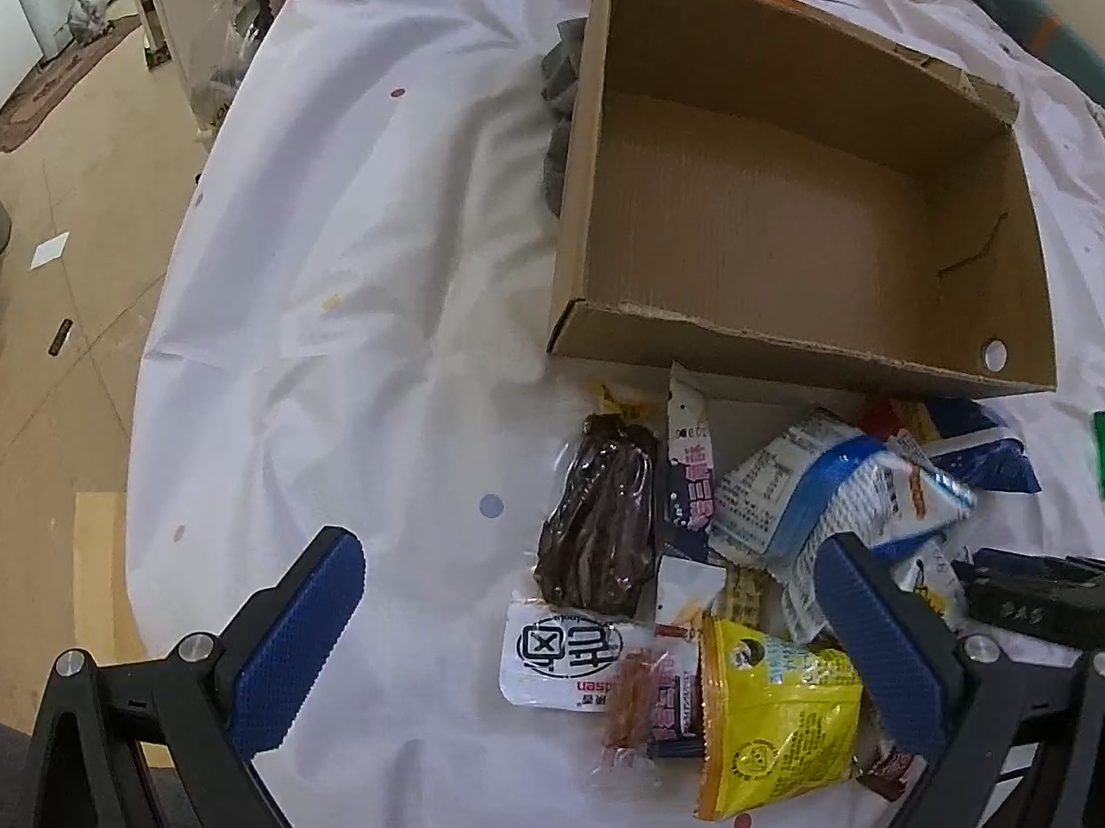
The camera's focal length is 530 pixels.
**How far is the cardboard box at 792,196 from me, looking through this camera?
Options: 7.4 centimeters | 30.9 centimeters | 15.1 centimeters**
30.9 centimeters

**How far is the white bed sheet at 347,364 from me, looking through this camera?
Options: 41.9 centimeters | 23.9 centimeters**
23.9 centimeters

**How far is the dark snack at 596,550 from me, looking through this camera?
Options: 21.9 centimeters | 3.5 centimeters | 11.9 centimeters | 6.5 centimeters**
21.9 centimeters

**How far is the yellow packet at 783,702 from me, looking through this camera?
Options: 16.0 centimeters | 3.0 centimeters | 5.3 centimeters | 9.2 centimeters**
16.0 centimeters

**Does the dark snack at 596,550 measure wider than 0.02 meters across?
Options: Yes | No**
Yes

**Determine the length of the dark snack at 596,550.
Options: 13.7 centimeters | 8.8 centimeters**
8.8 centimeters

